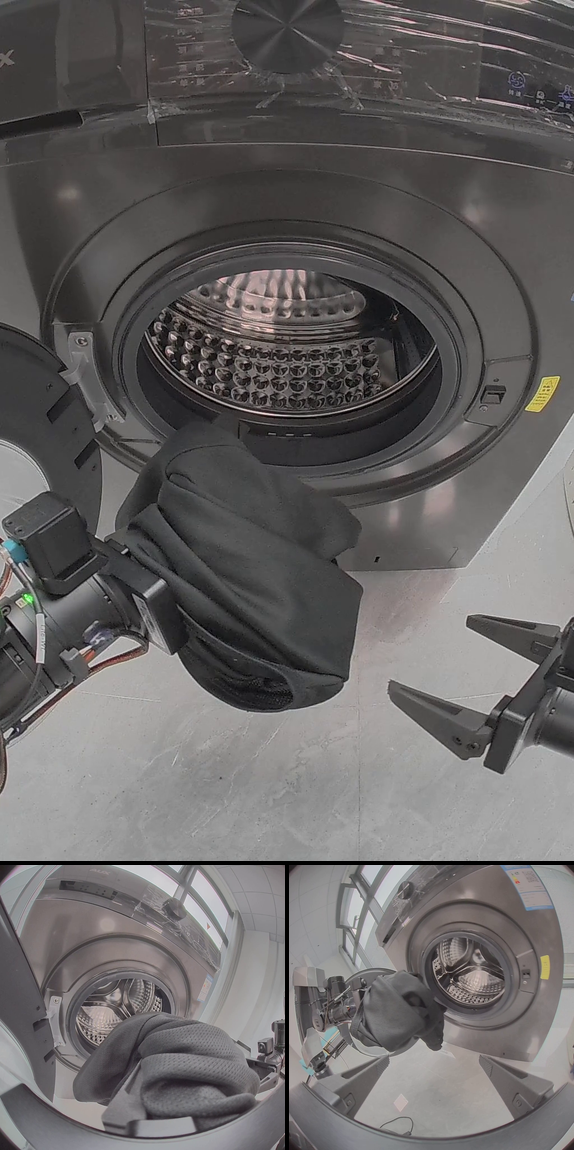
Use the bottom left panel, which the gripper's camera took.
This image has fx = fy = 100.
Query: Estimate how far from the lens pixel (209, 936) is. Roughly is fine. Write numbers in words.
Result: Twenty-three centimetres.
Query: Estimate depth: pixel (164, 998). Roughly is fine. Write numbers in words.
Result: Twenty-nine centimetres.
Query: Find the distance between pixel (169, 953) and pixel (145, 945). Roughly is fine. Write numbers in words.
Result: Six centimetres.
